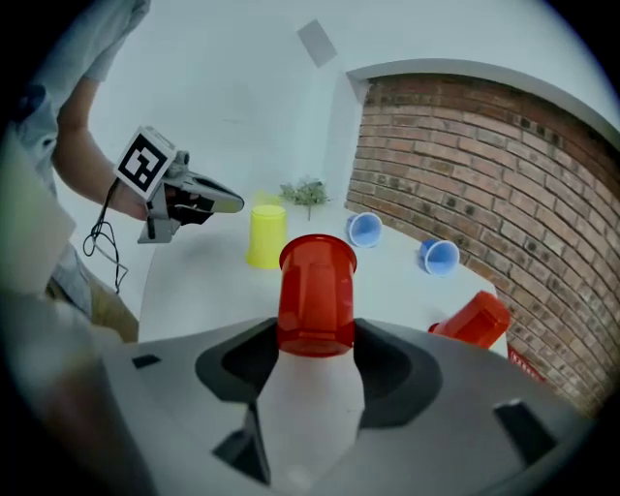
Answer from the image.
Is the gap between the camera and the red cup near 315,286 smaller than 5.2 centimeters? (Y/N)
Answer:
N.
Give me the range from the camera to pixel 287,130.
Answer:
57.5 centimeters.
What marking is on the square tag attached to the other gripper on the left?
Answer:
A black and white square code pattern
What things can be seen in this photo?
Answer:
There are several colored cups, a small green plant, a white table, a brick wall, a person's arm and grippers.
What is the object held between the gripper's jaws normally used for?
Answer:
It is normally used for holding drinks.
please estimate depth for pixel 310,315
Answer:
8.7 centimeters.
